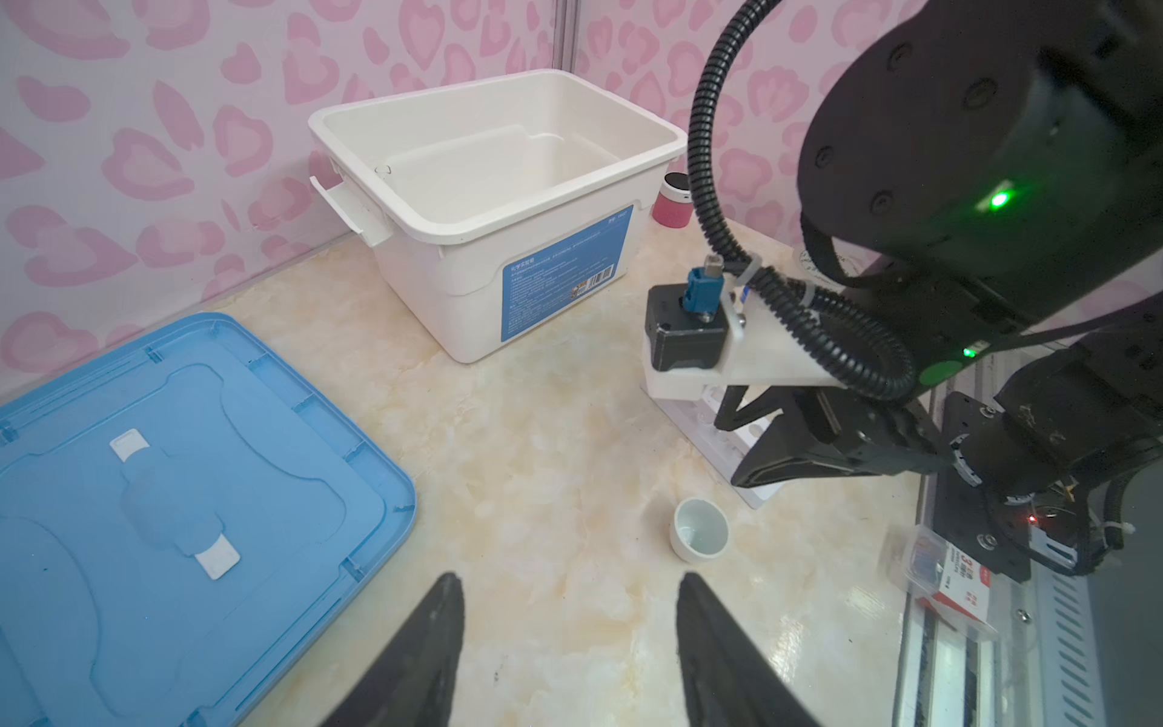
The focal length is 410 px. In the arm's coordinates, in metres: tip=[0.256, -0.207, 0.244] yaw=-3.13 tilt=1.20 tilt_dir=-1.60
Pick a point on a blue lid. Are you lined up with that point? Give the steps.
Blue lid: pixel (203, 506)
Going straight down, the gripper lands at: (528, 700)
Error right in the picture ≈ -0.260 m
Error up in the picture ≈ 0.114 m
Picture right, in the arm's axes = (cos(yaw), sin(yaw)) = (cos(-3.13), sin(-3.13)) = (-1.000, -0.012)
Picture up, in the arm's axes = (-sin(yaw), cos(yaw)) = (0.012, -1.000)
Move = error right · picture right + error up · picture up = -0.260 · (-1.000, -0.012) + 0.114 · (0.012, -1.000) = (0.261, -0.111) m
Goal = tip + move = (0.256, -0.207) + (0.261, -0.111) = (0.517, -0.318) m
Distance to move = √(0.261² + (-0.111)²) = 0.284 m
Lined up (within 0.02 m)? 0.284 ≥ 0.02, so no
